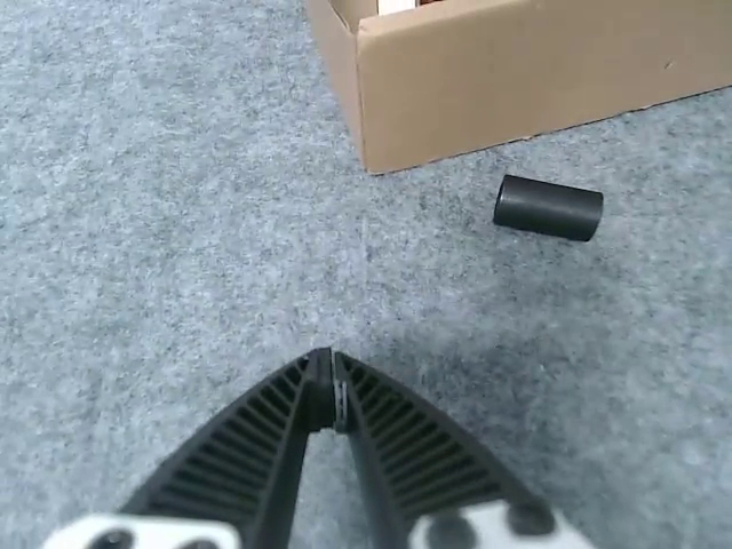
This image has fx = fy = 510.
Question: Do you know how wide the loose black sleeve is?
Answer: 1.7 cm.

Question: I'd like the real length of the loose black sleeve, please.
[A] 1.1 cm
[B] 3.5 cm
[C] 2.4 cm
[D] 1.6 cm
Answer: [B] 3.5 cm

